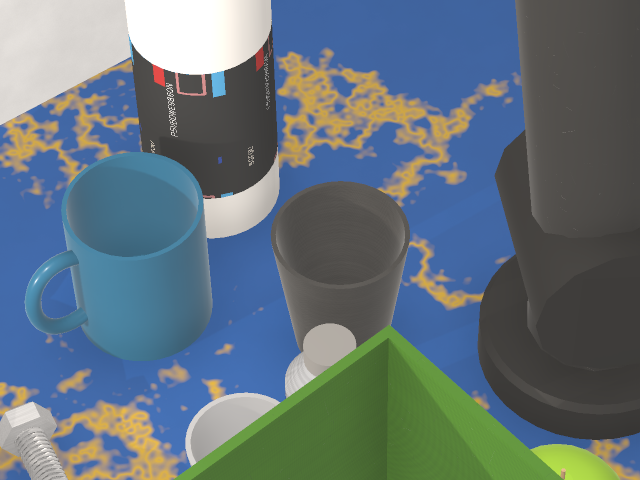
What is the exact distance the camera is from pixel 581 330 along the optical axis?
126.5cm

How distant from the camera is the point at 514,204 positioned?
50.80 inches

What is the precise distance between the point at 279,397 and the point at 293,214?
11.5cm

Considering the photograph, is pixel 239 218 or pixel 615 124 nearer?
pixel 615 124

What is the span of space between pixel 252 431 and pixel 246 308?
0.271 m

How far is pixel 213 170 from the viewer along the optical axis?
139.3 cm

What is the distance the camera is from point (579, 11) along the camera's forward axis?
109.1 cm

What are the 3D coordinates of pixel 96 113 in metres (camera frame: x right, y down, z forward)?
(-0.153, -0.087, 1.516)

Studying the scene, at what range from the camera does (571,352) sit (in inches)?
50.40

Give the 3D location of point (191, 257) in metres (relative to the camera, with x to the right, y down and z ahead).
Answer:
(-0.077, 0.011, 1.332)

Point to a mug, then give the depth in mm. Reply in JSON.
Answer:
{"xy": [138, 288], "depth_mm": 1326}

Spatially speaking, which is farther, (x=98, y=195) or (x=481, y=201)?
(x=481, y=201)

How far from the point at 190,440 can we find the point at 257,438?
111 mm

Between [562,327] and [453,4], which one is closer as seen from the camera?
[562,327]

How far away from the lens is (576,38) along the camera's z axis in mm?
1107

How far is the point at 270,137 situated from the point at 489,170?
6.36 inches

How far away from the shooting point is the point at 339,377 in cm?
116.9

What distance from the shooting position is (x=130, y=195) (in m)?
1.386
